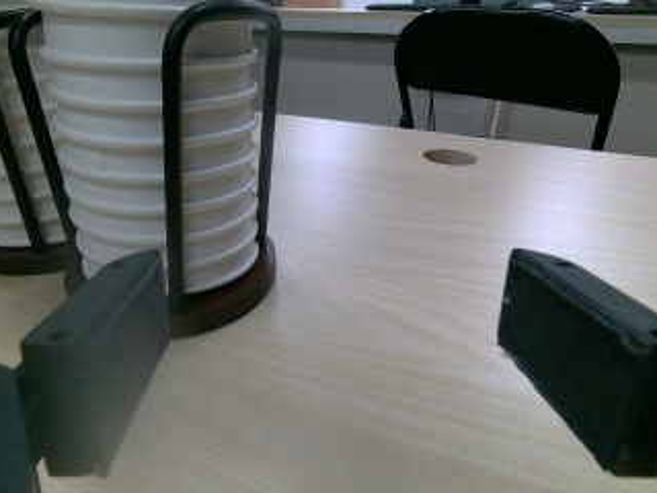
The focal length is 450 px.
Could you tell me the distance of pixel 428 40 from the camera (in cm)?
95.1

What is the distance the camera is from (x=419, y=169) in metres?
0.400

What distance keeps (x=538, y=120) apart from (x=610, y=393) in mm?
1566

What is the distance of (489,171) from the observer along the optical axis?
40.1 cm

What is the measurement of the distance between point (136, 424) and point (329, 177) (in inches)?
10.33

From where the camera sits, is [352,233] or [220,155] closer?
[220,155]

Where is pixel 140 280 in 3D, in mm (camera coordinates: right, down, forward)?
(-37, 7, 84)

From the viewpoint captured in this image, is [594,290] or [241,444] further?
[241,444]

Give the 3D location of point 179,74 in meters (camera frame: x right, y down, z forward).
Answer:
(-0.051, -0.058, 0.148)

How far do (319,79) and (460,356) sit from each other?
5.252ft

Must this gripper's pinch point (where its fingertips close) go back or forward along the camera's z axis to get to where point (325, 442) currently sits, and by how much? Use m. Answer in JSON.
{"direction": "forward", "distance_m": 0.041}

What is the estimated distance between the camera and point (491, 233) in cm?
29.9

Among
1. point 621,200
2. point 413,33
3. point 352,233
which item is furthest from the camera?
point 413,33

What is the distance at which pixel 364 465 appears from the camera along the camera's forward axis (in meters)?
0.147

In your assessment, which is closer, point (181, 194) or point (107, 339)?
point (107, 339)

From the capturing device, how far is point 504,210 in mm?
330

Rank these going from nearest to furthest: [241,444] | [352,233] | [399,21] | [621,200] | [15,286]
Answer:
1. [241,444]
2. [15,286]
3. [352,233]
4. [621,200]
5. [399,21]

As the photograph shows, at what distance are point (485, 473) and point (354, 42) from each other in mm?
1598

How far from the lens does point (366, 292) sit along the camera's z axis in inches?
9.22

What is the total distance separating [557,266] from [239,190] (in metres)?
0.138

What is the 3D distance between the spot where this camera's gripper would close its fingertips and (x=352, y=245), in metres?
0.165

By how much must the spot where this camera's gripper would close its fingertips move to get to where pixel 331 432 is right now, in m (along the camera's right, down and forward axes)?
(0.001, 0.059, 0.045)

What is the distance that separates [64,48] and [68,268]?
0.115 m

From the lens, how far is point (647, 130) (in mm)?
1360

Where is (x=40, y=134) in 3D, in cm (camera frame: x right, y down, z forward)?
(-12.6, -4.9, 18.5)

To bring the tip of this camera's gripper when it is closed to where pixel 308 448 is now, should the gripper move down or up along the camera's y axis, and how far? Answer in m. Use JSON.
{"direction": "down", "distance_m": 0.062}

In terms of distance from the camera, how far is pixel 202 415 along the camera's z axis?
0.525ft
